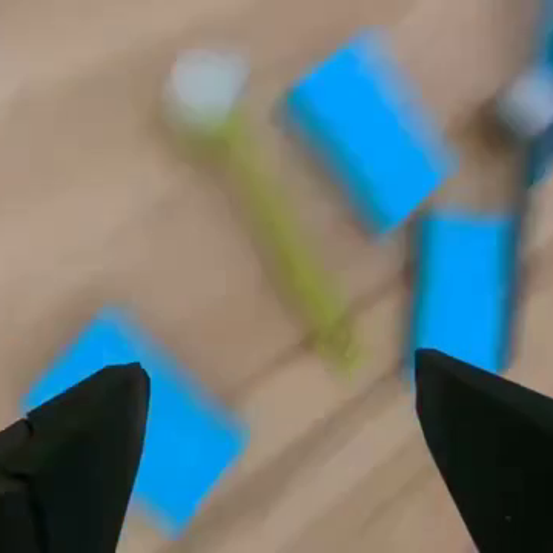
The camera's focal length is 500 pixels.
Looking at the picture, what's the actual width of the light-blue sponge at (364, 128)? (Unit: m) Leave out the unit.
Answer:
0.103
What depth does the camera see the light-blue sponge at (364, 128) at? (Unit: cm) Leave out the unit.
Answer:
30.1
